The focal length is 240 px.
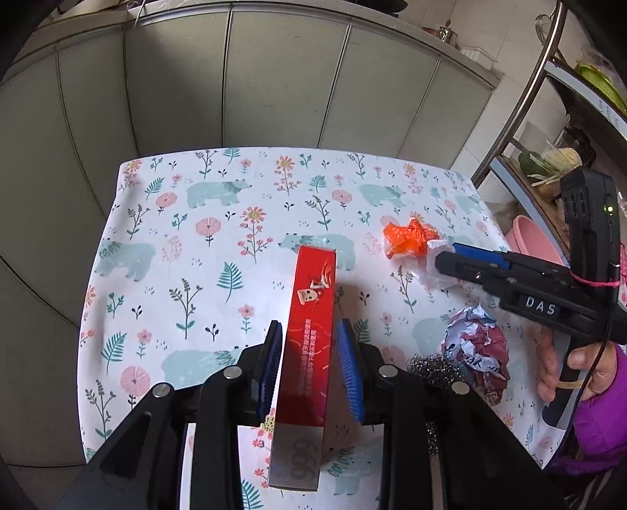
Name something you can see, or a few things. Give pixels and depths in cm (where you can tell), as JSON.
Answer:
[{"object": "pink basin", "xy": [533, 239]}, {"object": "long red box", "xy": [309, 333], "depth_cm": 11.8}, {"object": "floral tablecloth", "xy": [188, 243], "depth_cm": 17.9}, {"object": "steel scourer", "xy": [434, 371], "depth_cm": 12.6}, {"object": "metal rack", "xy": [524, 194]}]

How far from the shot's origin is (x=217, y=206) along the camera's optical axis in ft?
0.672

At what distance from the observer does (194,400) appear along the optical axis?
67 mm

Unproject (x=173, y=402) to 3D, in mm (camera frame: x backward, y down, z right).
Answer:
(-61, 45, -46)

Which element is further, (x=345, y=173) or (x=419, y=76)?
(x=419, y=76)

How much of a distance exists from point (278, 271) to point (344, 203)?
0.107m

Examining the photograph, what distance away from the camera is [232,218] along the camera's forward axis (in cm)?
20.1

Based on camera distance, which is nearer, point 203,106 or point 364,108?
point 203,106

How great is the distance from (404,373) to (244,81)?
912 mm

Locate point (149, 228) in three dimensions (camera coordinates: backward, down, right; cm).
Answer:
(-17.7, -3.4, -14.4)

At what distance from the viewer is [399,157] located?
1.030 metres

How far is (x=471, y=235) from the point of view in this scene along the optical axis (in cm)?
26.9

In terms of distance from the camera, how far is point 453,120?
84.0 centimetres

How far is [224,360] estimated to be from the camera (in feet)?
0.453

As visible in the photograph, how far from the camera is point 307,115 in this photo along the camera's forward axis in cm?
79.5

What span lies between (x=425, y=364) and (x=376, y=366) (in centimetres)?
7.0

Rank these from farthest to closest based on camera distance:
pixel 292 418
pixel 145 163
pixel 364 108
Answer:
pixel 364 108
pixel 145 163
pixel 292 418

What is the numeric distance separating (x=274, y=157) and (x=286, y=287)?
15.7cm
